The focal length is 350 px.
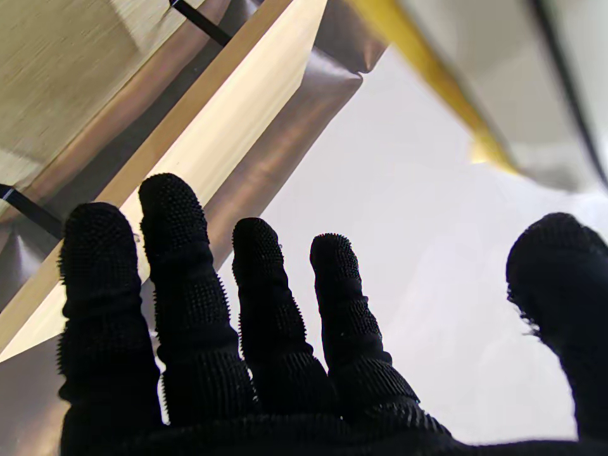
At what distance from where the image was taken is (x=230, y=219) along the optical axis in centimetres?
39.6

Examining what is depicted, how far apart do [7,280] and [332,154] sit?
377 millimetres

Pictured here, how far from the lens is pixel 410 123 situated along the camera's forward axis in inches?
16.93

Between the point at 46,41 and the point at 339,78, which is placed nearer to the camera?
the point at 46,41

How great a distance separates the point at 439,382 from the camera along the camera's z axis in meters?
0.39

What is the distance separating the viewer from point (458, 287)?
411mm

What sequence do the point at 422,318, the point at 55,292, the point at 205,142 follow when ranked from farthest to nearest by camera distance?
the point at 422,318 → the point at 205,142 → the point at 55,292

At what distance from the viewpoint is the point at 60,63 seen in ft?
0.93

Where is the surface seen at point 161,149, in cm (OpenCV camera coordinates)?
(-7.3, -4.0, 17.3)

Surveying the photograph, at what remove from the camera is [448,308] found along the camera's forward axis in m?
0.41

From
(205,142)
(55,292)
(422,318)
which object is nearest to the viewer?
(55,292)

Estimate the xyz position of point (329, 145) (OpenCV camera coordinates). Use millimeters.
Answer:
(29, -99, 417)

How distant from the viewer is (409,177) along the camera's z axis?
0.42 m

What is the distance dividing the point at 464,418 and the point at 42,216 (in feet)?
1.64

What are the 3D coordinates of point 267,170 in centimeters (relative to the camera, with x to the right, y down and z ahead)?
(-4.4, -6.8, 40.9)

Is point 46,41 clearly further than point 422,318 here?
No

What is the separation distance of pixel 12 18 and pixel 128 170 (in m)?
0.17

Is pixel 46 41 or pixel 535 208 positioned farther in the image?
pixel 535 208

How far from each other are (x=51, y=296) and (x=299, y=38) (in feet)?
0.79

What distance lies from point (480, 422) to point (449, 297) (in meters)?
0.14

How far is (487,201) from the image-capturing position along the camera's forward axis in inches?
16.91

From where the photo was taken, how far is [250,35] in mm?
187

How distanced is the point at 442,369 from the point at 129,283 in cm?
39.9
